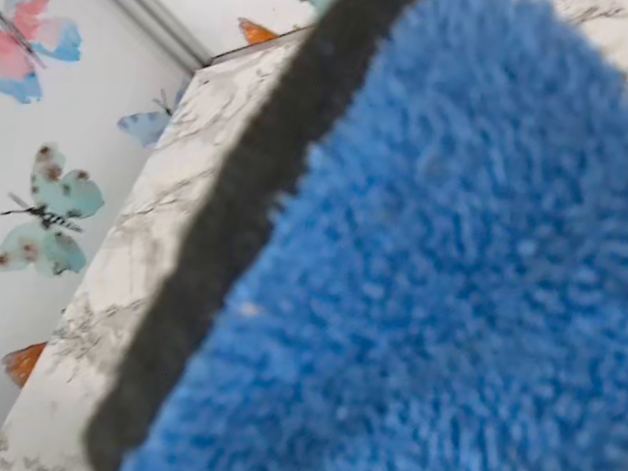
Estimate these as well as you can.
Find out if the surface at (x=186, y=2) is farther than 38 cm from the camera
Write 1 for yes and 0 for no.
1

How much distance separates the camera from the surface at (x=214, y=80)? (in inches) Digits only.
31.6

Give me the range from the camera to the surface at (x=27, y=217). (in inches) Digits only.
30.5

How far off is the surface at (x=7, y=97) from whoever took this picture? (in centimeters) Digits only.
76.4

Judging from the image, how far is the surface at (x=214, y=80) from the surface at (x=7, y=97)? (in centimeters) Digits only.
22.7

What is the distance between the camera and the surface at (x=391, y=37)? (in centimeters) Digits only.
5.4

